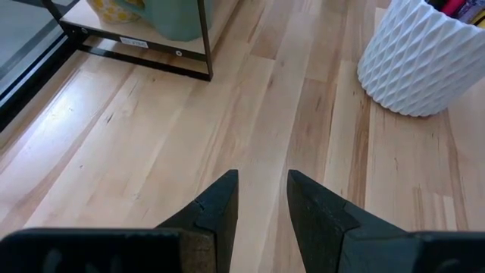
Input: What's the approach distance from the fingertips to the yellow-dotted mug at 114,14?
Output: 23.0 cm more.
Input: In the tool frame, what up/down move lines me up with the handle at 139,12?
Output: In gripper coordinates, the vertical correction needed to align with the handle at 139,12 is 9.5 cm up.
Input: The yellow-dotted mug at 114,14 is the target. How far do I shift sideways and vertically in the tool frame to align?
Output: It's 16.8 cm left and 9.6 cm up in the gripper's frame.
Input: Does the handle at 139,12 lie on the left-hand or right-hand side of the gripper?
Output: Left, judging by the image.
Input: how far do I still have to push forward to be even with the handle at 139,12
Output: Estimated 20.6 cm.
